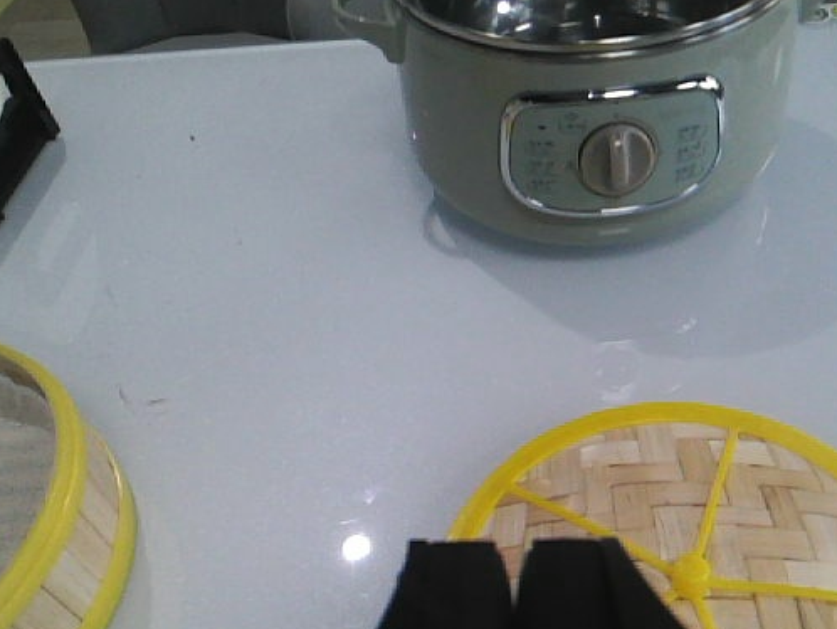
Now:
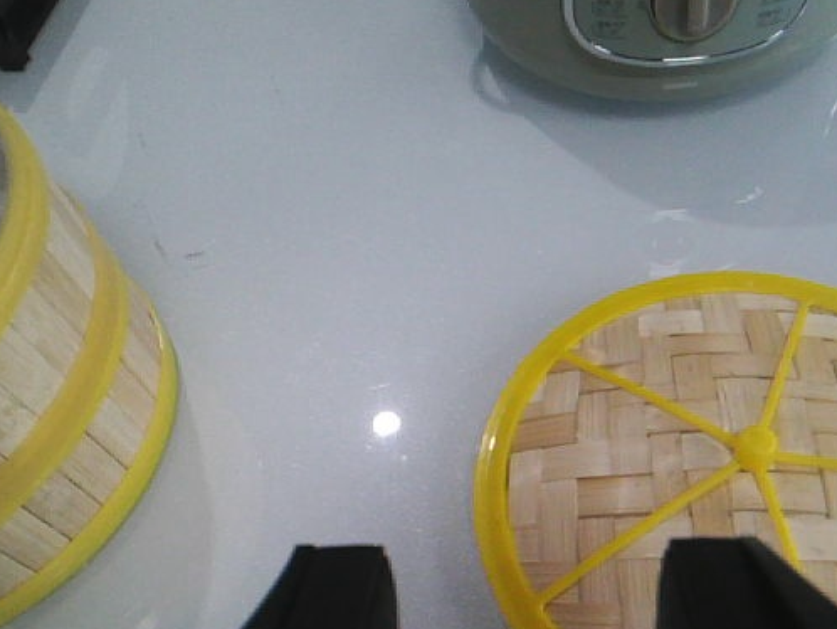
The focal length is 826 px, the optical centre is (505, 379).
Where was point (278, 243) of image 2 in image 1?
[238, 386]
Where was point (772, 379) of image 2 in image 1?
[705, 506]
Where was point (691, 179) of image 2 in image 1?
[627, 314]
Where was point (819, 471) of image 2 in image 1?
[752, 596]
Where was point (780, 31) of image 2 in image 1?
[696, 184]
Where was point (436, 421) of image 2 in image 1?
[389, 557]
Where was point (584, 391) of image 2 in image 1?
[530, 523]
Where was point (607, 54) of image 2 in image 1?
[543, 208]
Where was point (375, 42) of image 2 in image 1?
[333, 195]
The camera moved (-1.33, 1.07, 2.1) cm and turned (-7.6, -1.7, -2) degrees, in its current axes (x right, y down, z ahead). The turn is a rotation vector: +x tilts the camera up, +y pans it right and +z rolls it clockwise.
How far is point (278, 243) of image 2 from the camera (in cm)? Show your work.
Same point in image 1: (238, 386)
Lens distortion: small
With the camera's turn undone = (238, 386) rotated by (7.6, 1.7, 2) degrees = (265, 267)
Disparity in y = 267 - 243 = 24 px
Pixels from centre = 267 - 379 = -112 px
Depth = (focal length * move down - pixels from centre * move ahead) / disparity = (826 * 1.07 - (-112) * 2.1) / 24 = (883.82 - (-235.2)) / 24 = 1119.02 / 24 = 46.6 cm
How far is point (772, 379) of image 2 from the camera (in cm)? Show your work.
Same point in image 1: (705, 506)
Lens distortion: small
With the camera's turn undone = (705, 506) rotated by (7.6, 1.7, 2) degrees = (726, 403)
Disparity in x = 726 - 772 = -46 px
Pixels from centre = 726 - 505 = 221 px
Depth = (focal length * move right - pixels from centre * move ahead) / disparity = (826 * (-1.33) - 221 * 2.1) / (-46) = (-1098.58 - 464.1) / (-46) = -1562.68 / (-46) = 34.0 cm
